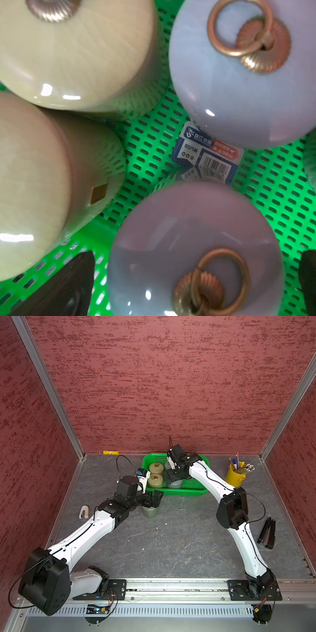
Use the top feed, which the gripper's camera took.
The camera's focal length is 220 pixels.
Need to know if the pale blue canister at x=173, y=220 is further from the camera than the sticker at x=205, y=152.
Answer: no
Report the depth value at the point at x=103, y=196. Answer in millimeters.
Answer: Maybe 140 mm.
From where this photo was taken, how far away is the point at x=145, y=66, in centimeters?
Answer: It's roughly 10.4 cm from the lens.
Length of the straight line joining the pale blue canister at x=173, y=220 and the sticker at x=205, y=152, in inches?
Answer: That's roughly 3.7 in.
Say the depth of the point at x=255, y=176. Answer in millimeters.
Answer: The point at x=255, y=176 sits about 173 mm away.
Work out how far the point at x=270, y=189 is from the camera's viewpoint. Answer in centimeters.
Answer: Approximately 17.2 cm.
